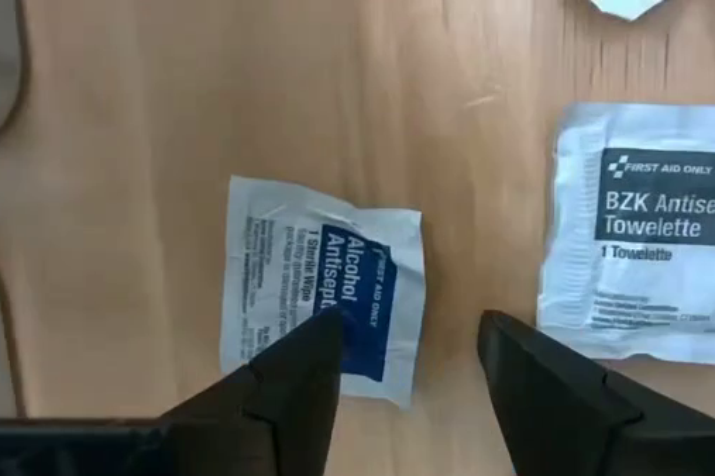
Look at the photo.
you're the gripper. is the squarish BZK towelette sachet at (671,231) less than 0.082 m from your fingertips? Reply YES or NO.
YES
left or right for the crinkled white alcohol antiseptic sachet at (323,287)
left
